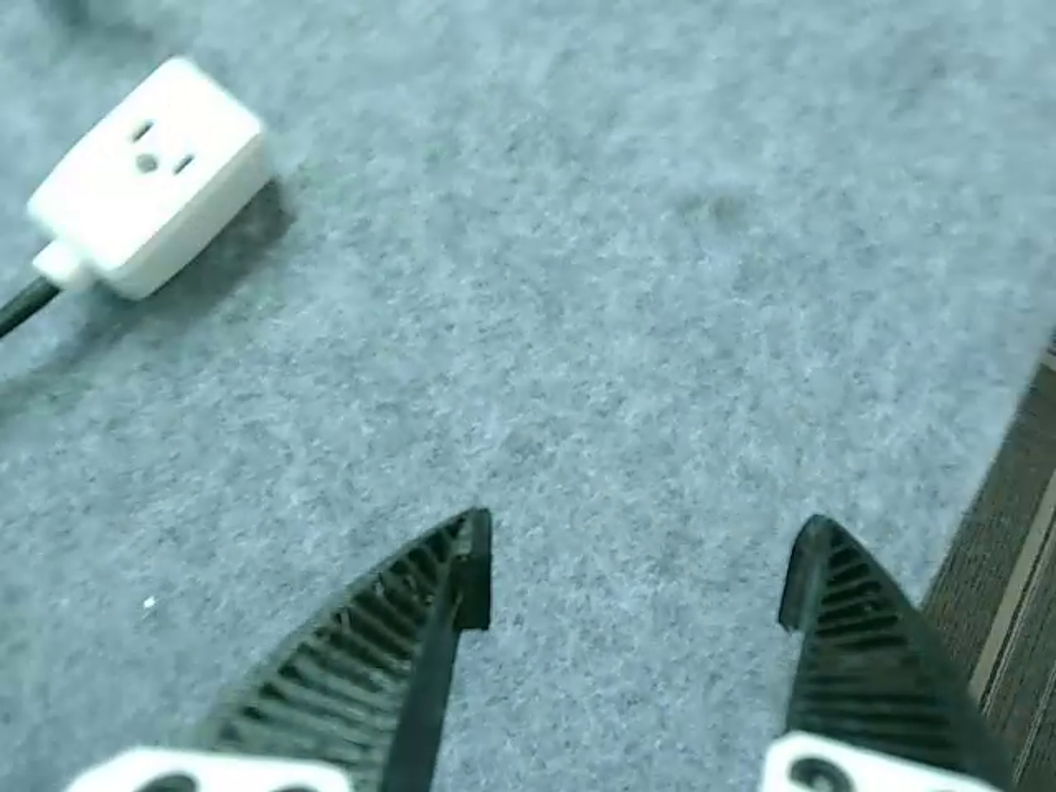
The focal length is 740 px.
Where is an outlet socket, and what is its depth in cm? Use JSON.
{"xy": [144, 179], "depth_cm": 16.2}
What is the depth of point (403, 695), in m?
0.09
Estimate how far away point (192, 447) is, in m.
0.17
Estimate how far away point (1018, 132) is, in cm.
23.3
